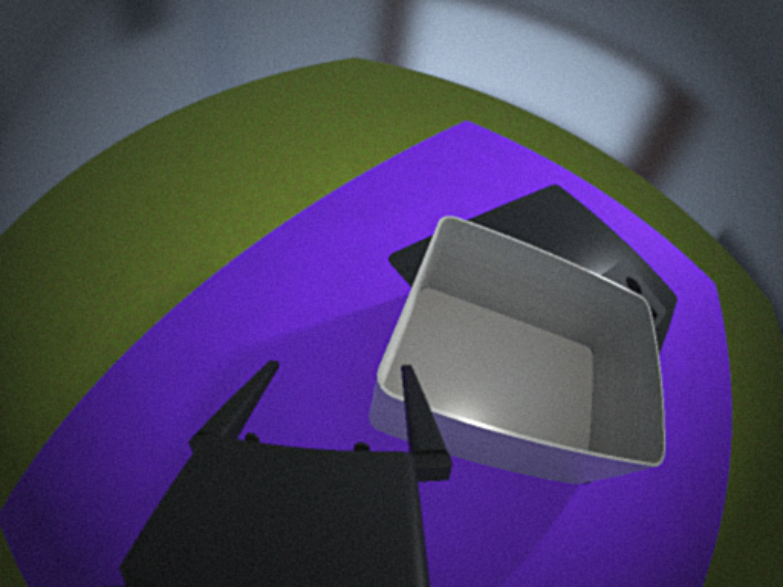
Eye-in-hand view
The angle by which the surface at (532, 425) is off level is 0°.
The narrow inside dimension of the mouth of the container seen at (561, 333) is 7 in.
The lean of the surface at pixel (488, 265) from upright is 0°.
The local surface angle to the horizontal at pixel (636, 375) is 90°.
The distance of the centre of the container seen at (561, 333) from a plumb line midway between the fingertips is 7 in.
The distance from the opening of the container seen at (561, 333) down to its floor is 4 in.
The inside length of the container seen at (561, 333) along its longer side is 9 in.
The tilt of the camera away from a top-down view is 37°.
